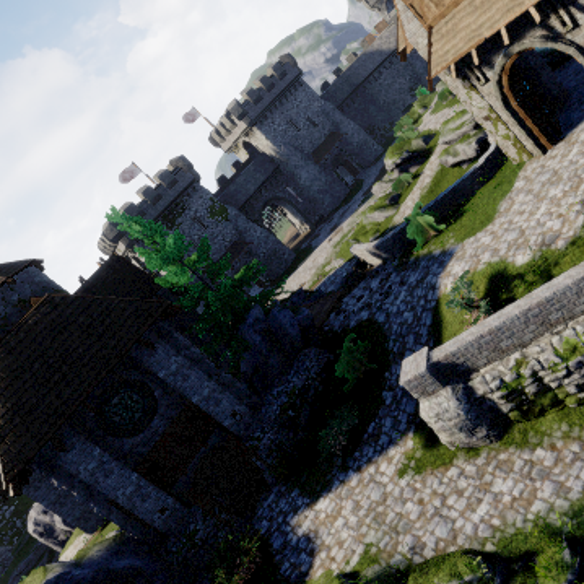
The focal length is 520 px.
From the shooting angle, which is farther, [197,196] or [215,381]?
[197,196]

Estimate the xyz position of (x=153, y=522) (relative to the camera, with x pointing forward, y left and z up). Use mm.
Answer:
(18778, 4502, -7676)

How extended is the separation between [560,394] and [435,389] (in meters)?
3.34

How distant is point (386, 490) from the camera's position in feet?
52.5

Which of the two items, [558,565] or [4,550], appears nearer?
[558,565]

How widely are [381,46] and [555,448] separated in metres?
62.5

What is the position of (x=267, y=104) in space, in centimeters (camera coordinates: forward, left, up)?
(6239, 275, 2278)

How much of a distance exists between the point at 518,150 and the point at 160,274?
47.0 meters

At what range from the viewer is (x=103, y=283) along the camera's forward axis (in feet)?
103

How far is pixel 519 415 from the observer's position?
14.0 meters

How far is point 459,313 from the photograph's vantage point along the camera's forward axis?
53.5ft

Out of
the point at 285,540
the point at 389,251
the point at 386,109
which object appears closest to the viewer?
the point at 285,540

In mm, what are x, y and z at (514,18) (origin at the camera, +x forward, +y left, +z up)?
(14520, -6739, 8282)

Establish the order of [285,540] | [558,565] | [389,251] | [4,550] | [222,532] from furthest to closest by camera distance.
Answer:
[4,550] > [389,251] > [222,532] > [285,540] > [558,565]

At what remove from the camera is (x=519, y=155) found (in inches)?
728

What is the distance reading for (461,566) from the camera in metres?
12.4

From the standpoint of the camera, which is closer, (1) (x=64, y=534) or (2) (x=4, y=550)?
(1) (x=64, y=534)

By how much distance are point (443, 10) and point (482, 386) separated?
1185 cm

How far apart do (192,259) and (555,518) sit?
57.5 feet

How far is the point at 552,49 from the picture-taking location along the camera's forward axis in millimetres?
22455

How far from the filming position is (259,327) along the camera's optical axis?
21.3m

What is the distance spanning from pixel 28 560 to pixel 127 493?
37463 millimetres

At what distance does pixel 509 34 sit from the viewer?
14176 millimetres
